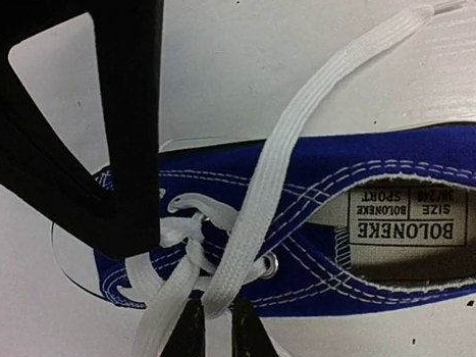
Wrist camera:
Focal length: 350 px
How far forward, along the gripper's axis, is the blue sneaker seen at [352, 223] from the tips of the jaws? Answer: 0.043 m.
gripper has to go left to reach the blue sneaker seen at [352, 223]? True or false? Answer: false
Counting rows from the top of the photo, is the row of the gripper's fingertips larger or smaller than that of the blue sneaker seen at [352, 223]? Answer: Larger.
